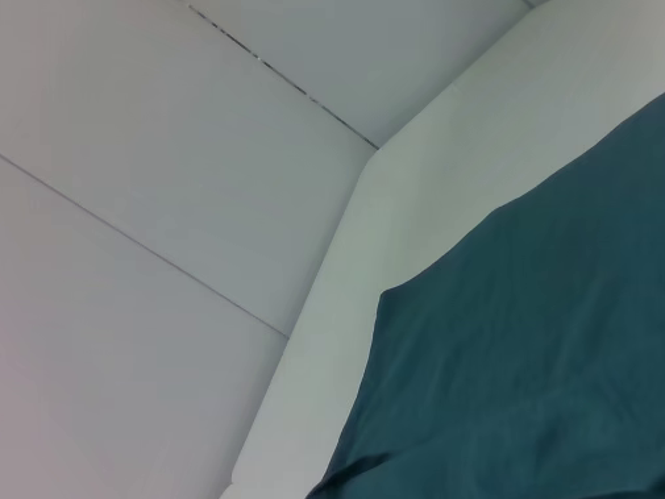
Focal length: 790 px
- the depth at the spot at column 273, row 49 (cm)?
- About 119.5 centimetres.
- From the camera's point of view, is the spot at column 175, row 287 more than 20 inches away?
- Yes.
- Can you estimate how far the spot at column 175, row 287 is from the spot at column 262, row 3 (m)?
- About 0.423 metres.
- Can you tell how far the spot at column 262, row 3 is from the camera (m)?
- About 1.139 metres.
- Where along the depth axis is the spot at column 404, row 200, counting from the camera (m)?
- About 0.978 metres.
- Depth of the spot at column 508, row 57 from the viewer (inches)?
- About 37.5 inches.
